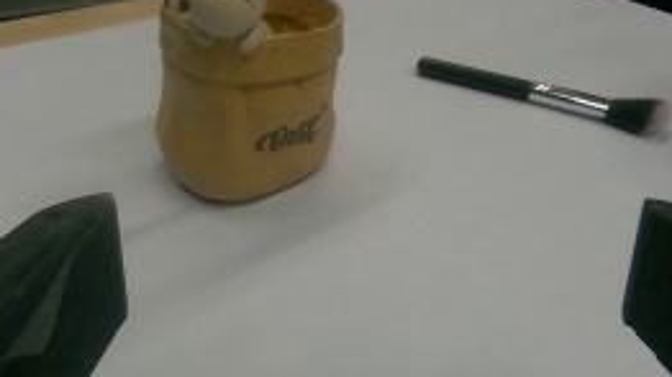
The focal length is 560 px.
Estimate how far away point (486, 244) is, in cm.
24.2
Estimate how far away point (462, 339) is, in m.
0.201
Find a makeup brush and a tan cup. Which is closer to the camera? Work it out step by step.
Makeup brush: pixel (637, 116), depth: about 32.4 cm
Tan cup: pixel (244, 119), depth: about 22.5 cm
Depths: 22.5 < 32.4
Closer: tan cup
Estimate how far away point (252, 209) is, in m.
0.250
